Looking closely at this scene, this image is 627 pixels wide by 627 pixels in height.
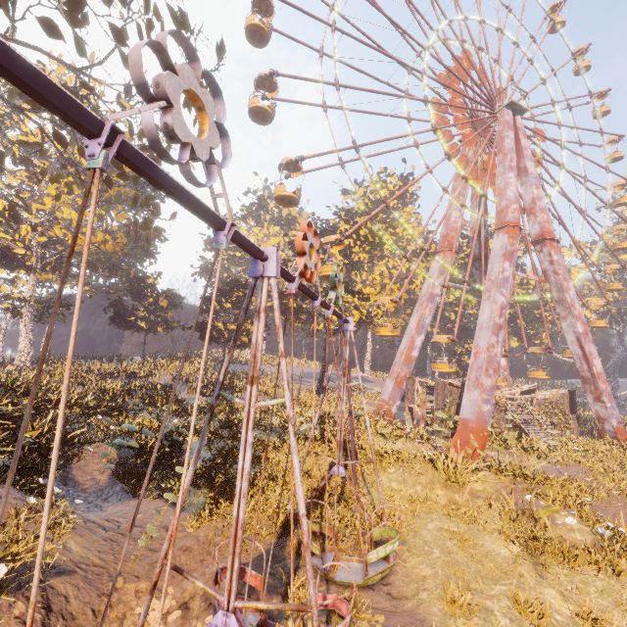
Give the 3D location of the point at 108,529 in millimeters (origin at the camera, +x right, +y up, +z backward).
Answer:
(-5468, -5755, -8352)

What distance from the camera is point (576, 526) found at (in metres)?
9.27

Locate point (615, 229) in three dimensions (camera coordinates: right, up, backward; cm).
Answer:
(3395, 941, -3522)

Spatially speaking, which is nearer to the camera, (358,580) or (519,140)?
(358,580)

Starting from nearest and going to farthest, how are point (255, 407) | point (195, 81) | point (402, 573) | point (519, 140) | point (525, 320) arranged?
point (195, 81)
point (255, 407)
point (402, 573)
point (519, 140)
point (525, 320)

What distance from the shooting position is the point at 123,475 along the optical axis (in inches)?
469

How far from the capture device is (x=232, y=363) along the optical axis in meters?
49.8

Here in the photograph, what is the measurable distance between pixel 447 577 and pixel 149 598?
6226mm

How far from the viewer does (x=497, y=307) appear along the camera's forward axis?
66.3 feet

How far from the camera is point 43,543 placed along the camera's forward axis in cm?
177

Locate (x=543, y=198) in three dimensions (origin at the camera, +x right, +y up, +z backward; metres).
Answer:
(18.30, 9.17, -24.97)

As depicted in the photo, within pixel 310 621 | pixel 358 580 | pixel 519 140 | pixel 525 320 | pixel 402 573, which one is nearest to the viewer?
pixel 310 621

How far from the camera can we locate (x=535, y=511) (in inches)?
393

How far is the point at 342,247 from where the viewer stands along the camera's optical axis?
21172mm

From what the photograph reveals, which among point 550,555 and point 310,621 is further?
point 550,555

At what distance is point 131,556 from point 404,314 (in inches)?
1117

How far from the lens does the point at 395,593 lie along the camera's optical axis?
7.20 meters

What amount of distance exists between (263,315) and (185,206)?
1.76 metres

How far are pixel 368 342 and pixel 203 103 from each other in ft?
207

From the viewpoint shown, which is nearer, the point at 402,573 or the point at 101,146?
the point at 101,146

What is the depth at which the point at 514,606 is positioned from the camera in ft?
21.3

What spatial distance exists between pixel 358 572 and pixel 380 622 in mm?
1370

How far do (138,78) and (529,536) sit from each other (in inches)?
485
